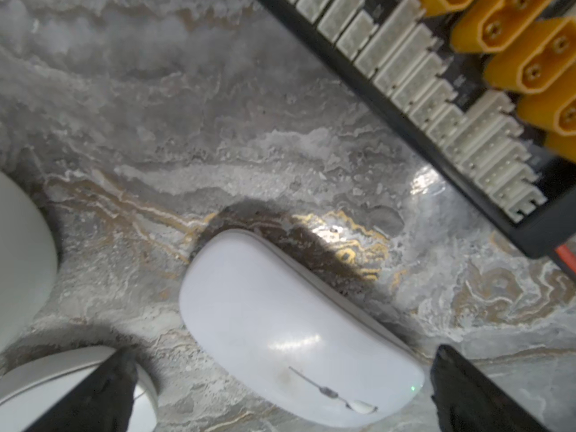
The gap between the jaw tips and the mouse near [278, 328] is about 2.0 centimetres.
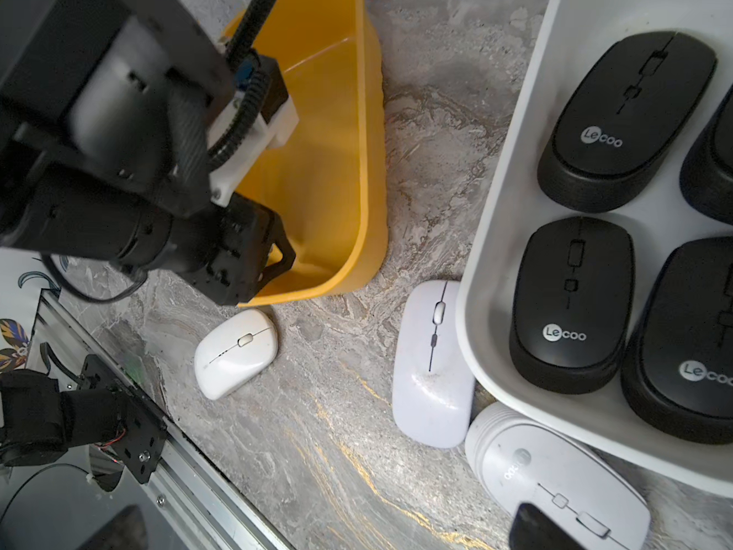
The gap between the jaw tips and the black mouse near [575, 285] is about 19.0 centimetres.
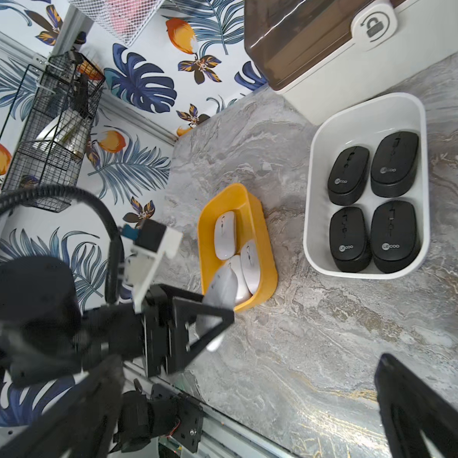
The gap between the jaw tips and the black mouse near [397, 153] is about 37.8 centimetres.
